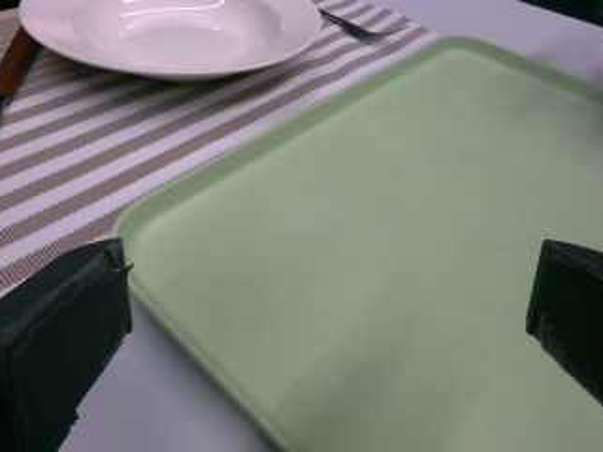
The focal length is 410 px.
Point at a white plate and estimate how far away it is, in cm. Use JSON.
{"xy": [174, 40], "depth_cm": 32.8}
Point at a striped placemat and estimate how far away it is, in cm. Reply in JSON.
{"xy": [104, 132], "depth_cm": 25.0}
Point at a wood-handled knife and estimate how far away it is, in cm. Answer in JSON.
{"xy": [23, 48], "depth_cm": 28.6}
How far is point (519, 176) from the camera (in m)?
0.262
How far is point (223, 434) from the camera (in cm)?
14.6
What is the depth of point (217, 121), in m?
0.271
